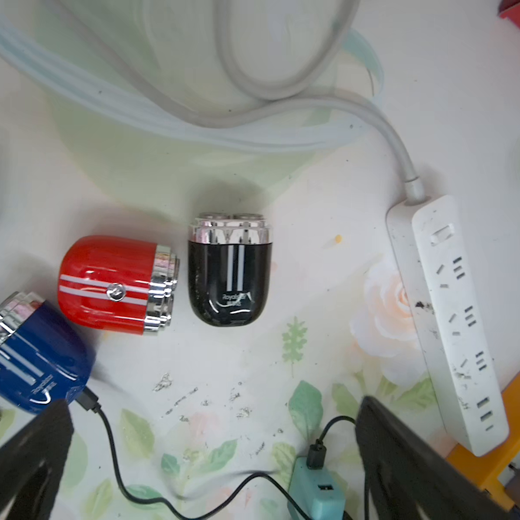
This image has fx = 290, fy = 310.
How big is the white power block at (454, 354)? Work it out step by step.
Physical size: about 22.3 cm
Opposite edges: (419, 204), (479, 456)
Apparent size = sqrt((479 - 419)^2 + (456 - 204)^2) = 259 px
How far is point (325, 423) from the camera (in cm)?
25.5
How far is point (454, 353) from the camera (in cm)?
23.9
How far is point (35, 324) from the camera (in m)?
0.177
